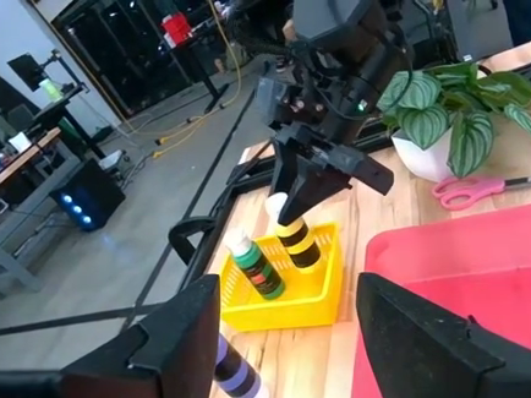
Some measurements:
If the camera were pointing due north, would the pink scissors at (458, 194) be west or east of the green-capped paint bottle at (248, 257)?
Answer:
East
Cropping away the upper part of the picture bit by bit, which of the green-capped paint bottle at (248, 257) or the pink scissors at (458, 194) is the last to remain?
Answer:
The green-capped paint bottle
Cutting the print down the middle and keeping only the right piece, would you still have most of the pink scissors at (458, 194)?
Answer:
Yes
